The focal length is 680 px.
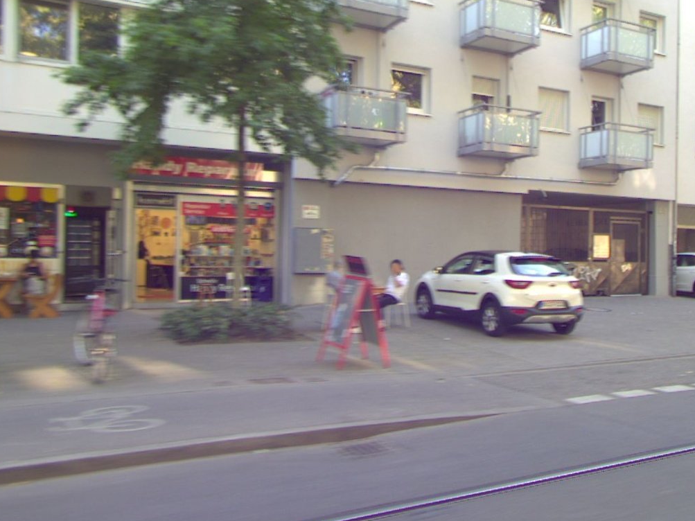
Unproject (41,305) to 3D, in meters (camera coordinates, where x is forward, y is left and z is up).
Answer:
(13.57, 5.79, -0.81)

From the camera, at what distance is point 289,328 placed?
1138 cm

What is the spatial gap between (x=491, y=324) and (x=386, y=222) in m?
5.97

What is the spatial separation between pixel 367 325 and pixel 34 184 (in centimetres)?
935

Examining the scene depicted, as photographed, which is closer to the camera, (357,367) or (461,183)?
(357,367)

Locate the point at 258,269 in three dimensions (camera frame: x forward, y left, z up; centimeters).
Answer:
(1694, 213, -21)

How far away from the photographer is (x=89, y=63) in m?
9.49

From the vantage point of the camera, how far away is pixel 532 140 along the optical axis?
17.2 metres

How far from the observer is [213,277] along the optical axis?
1659 cm

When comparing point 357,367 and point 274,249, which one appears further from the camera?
point 274,249

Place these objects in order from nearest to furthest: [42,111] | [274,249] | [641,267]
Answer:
[42,111] → [274,249] → [641,267]

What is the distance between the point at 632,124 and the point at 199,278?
13.6 meters

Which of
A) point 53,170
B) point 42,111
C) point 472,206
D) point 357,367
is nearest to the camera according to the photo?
point 357,367

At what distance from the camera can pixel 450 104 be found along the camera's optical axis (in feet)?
57.7

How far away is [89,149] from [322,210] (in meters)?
5.27

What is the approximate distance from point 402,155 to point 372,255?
8.33 ft

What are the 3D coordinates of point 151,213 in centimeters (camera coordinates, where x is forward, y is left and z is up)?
(2270, 629, 146)

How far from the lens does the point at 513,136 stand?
17.2 metres

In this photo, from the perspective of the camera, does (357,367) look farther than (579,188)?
No

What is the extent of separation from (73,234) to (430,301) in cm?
895

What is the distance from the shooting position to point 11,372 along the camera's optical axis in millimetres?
7680

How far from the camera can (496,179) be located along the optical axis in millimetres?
18220

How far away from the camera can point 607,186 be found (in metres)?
19.9
